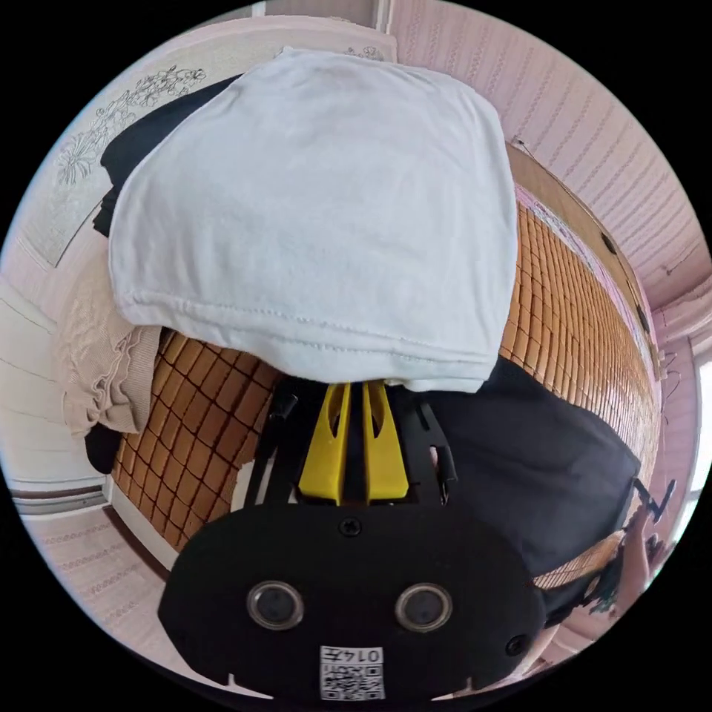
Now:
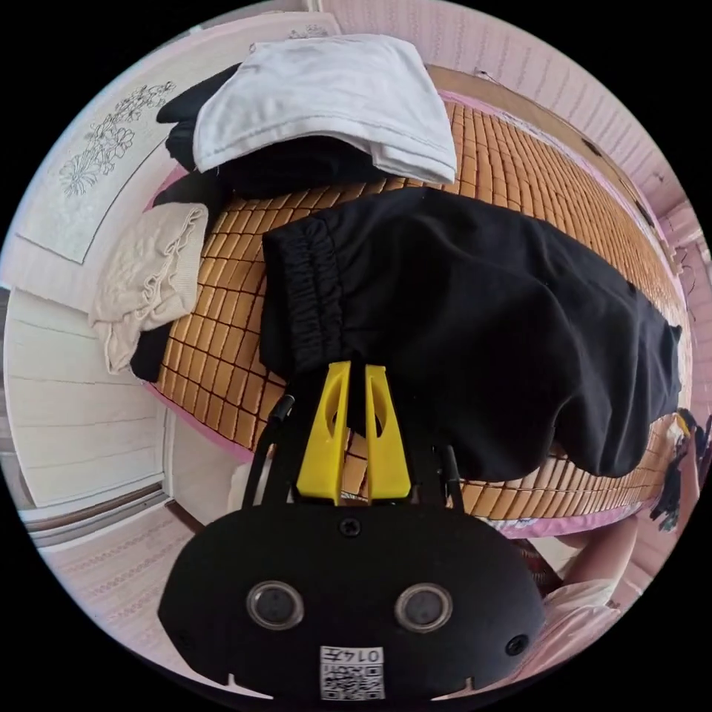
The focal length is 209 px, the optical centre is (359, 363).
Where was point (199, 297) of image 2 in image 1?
[152, 409]
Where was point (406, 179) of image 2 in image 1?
hidden
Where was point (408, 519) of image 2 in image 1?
on the gripper
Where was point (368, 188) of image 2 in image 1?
hidden
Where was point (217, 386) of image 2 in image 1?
[176, 518]
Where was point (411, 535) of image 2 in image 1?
on the gripper
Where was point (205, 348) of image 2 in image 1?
[160, 475]
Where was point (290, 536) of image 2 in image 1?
on the gripper
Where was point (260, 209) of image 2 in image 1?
hidden
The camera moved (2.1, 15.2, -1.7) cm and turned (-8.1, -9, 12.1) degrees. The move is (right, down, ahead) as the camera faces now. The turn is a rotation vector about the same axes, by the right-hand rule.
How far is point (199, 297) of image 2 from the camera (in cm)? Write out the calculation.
In image 1: (152, 409)
Lens distortion: too large to triangulate
Depth by eye ≈ 21.2 cm
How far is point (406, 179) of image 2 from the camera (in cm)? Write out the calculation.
In image 1: hidden, so can't triangulate
Depth by eye ≈ 20.0 cm
